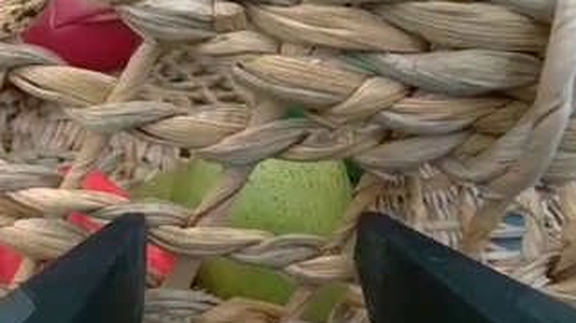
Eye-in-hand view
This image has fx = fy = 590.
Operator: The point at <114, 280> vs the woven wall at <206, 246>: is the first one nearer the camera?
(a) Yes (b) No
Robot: a
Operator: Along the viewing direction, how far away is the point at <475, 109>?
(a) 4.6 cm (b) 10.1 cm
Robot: b
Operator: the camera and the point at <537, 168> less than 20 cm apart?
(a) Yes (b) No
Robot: a
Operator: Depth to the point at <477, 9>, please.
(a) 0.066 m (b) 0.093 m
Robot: b
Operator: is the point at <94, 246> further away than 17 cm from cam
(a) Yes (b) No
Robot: b
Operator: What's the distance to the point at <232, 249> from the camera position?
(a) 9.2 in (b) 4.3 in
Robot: b
